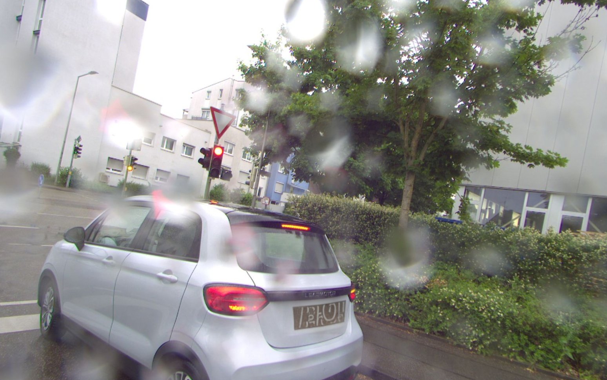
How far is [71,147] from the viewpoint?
104ft

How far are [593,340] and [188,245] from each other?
503cm

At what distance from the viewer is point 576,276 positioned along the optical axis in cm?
623

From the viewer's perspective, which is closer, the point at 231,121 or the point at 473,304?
the point at 473,304

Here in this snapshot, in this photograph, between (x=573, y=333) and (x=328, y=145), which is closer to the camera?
(x=573, y=333)

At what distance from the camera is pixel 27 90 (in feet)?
99.0

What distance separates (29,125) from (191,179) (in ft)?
54.3

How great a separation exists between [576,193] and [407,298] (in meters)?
11.6

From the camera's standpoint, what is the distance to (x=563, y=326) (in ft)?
15.9

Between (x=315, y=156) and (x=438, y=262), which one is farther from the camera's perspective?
(x=315, y=156)

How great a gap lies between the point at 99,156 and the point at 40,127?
5120mm

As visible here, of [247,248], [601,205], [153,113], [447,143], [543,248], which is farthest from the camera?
[153,113]

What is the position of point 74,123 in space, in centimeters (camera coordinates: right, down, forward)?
(-1882, -524, 3185)

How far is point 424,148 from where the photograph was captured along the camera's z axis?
853cm

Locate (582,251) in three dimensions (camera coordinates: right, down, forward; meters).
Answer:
(4.39, 0.94, 6.11)

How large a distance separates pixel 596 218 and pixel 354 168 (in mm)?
8633

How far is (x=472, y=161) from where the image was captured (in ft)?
27.0

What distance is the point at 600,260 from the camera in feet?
19.3

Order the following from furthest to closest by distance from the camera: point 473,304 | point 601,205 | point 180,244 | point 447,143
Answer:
point 601,205, point 447,143, point 473,304, point 180,244

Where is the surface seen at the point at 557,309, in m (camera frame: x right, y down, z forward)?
(3.64, 1.66, 5.53)

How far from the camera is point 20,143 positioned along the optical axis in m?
29.0

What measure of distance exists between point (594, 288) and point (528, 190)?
10.2 metres

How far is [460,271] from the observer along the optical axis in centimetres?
768
